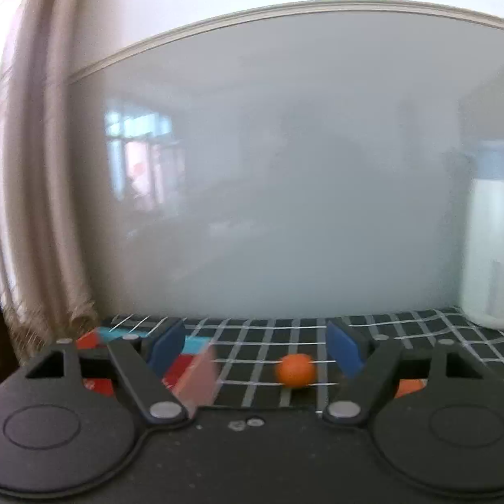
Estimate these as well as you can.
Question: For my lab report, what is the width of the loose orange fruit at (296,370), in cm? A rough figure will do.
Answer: 4

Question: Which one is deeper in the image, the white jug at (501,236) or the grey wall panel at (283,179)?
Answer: grey wall panel

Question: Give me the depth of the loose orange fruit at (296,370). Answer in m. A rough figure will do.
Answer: 0.29

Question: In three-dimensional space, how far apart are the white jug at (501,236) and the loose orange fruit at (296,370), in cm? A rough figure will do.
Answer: 32

